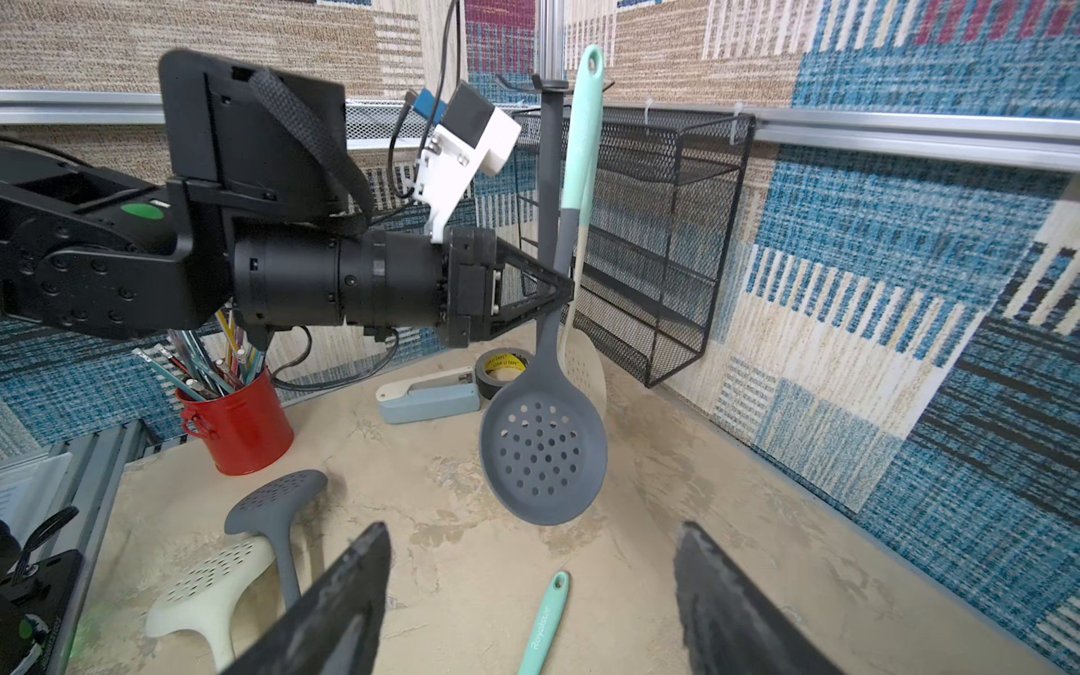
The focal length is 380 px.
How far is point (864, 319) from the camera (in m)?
0.41
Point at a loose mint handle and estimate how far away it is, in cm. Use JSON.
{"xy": [544, 619], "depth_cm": 34.9}
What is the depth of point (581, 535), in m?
0.43
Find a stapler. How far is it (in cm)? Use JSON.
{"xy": [427, 394], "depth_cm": 56.9}
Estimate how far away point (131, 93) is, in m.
0.42
